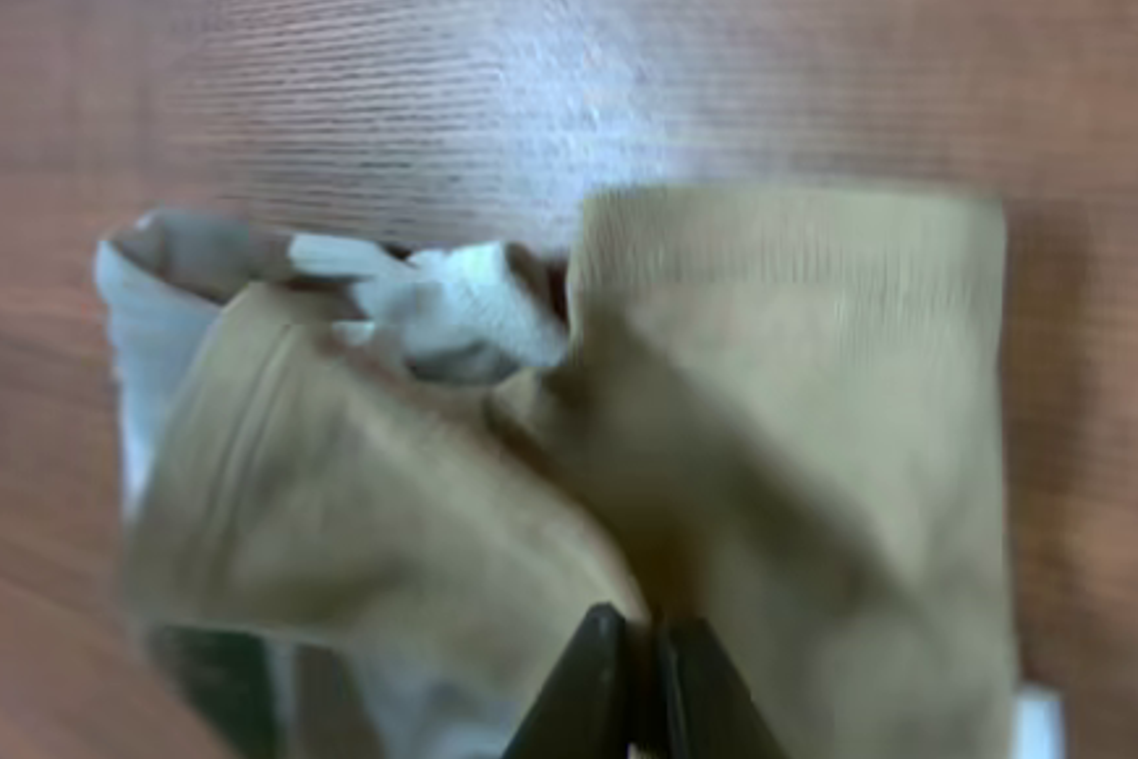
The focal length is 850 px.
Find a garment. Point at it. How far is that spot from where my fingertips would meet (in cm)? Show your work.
Where the fingertips would meet: at (657, 643), depth ~ 9.5 cm
Garment: at (733, 469), depth ~ 12.7 cm
Forward = object depth - fingertip depth = 12.7 - 9.5 = 3.2 cm
Right of the fingertips ~ 1.1 cm
Down from the fingertips ~ -1.4 cm
Straight-line distance = sqrt(forward**2 + right**2 + down**2) = sqrt(3.2**2 + 1.1**2 + (-1.4)**2) = 3.7 cm
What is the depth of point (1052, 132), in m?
0.116
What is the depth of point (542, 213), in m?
0.159
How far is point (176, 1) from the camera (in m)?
0.210
